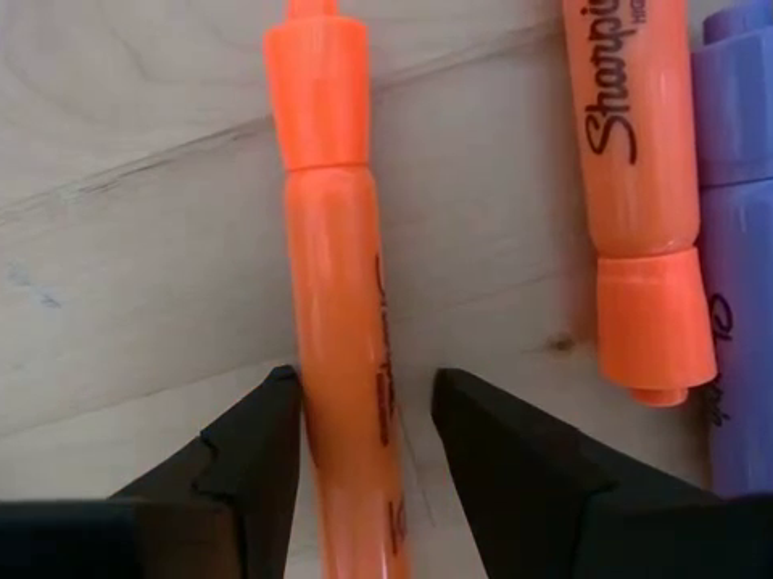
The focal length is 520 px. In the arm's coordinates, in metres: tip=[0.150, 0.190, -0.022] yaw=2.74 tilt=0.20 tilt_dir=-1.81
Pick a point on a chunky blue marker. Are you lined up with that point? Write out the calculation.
Chunky blue marker: pixel (752, 61)
Where the gripper would land: (366, 385)
Gap right in the image ≈ 0.055 m
Gap up in the image ≈ 0.057 m
Image right, in the arm's axes = (cos(yaw), sin(yaw)) = (cos(2.74), sin(2.74)) = (-0.920, 0.391)
Image up, in the arm's axes = (-sin(yaw), cos(yaw)) = (-0.391, -0.920)
Move = gap right × image right + gap up × image up = 0.055 × (-0.920, 0.391) + 0.057 × (-0.391, -0.920) = (-0.073, -0.031) m
Goal = tip + move = (0.150, 0.190) + (-0.073, -0.031) = (0.077, 0.159) m
Distance to move = √((-0.073)² + (-0.031)²) = 0.079 m
Lined up (within 0.02 m)? 0.079 ≥ 0.02, so no
